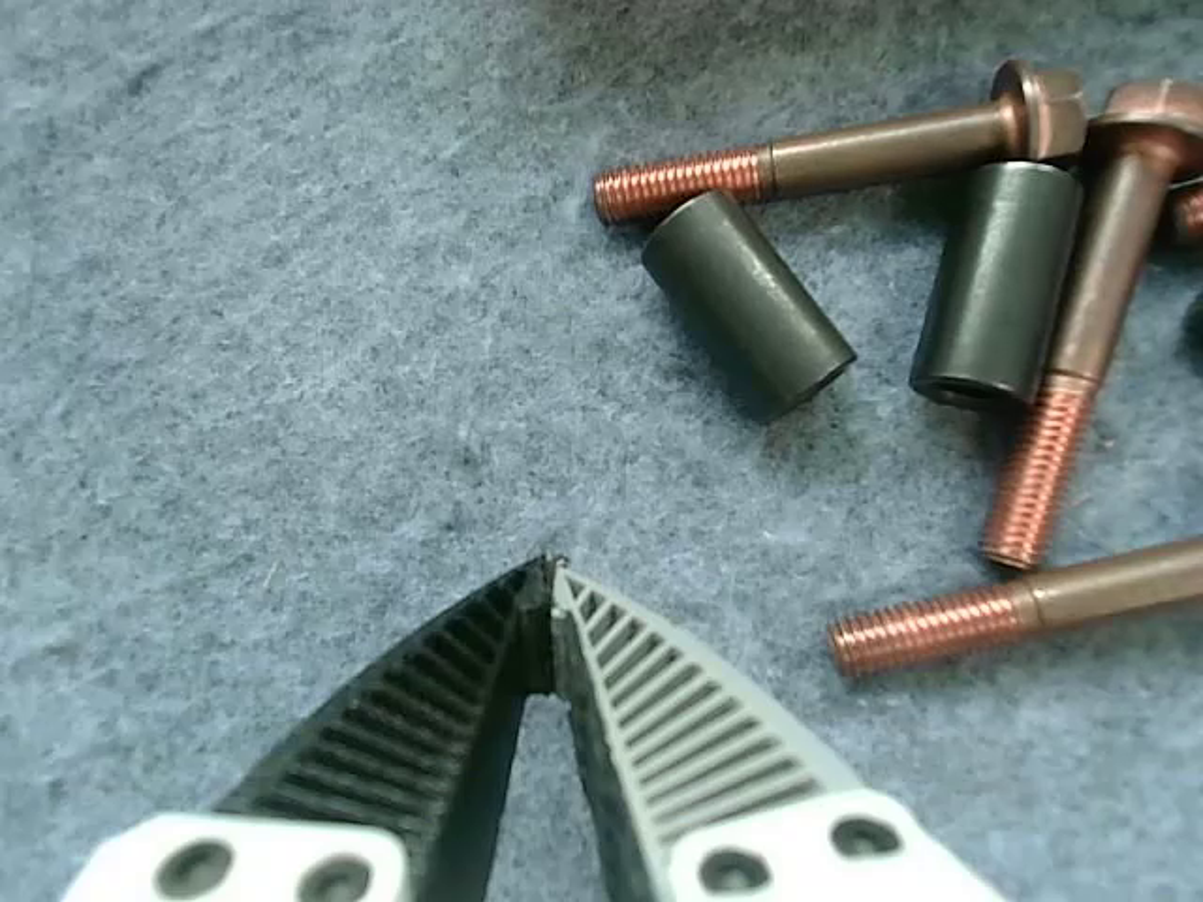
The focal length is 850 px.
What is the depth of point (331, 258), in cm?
15.3
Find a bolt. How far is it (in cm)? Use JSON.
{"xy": [846, 151], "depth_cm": 13.4}
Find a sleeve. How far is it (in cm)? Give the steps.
Pixel: (750, 299)
Endpoints: (672, 213), (810, 398)
Span in pixels = √((810 - 672)² + (398 - 213)²) = 231 px
Physical span ≈ 3.5 cm
Distance = focal length × physical span / span in pixels = 850 × 3.5 / 231 = 12.9 cm
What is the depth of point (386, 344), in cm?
14.9
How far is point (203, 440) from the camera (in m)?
0.151
